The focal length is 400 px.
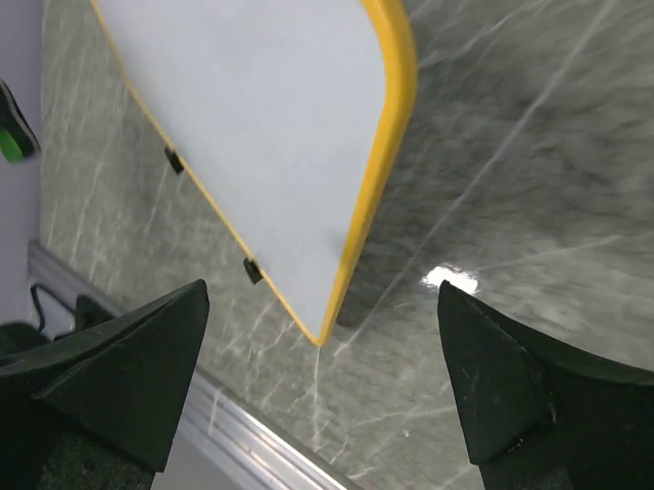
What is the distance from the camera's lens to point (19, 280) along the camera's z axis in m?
0.702

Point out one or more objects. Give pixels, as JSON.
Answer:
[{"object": "whiteboard", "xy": [267, 134]}]

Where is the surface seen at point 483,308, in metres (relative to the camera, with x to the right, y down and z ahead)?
(0.043, 0.019, 0.116)

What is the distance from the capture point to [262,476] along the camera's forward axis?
414 millimetres

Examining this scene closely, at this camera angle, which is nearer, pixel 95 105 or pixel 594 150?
pixel 594 150

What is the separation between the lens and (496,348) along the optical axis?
0.096 metres

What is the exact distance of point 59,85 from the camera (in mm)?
576

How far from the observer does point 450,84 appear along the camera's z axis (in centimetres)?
26.7

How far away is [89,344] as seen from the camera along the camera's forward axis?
87 millimetres

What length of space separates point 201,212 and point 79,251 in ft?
0.989

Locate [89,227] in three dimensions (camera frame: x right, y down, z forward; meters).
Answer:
(-0.352, -0.023, 0.570)

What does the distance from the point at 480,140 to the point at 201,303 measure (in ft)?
0.671

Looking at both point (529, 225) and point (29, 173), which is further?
point (29, 173)

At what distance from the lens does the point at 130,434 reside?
95 mm

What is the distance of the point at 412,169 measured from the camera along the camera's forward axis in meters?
0.290

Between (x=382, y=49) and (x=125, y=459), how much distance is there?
0.113 meters

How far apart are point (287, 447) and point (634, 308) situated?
0.317 meters

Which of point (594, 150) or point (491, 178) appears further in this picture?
point (491, 178)
